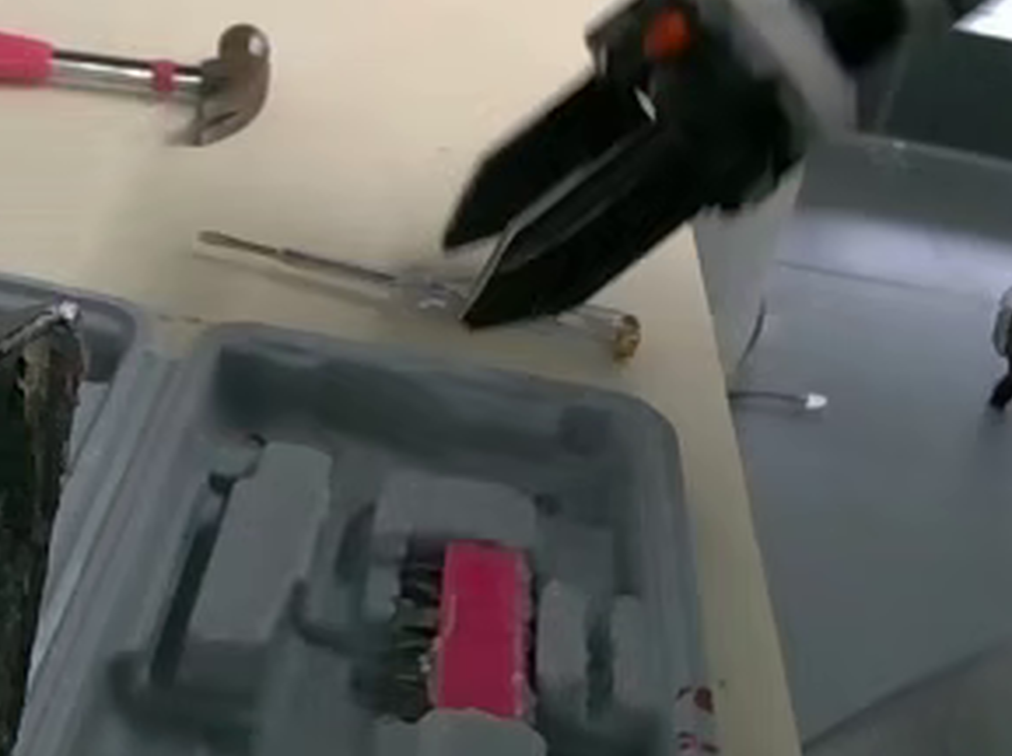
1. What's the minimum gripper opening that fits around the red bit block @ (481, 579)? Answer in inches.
0.6
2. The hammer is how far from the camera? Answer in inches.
18.6
